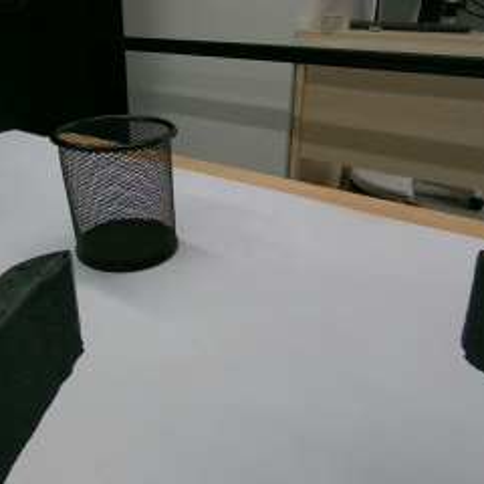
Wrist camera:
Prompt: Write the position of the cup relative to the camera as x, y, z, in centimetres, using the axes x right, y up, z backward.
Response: (-7.5, 3.4, -29.9)

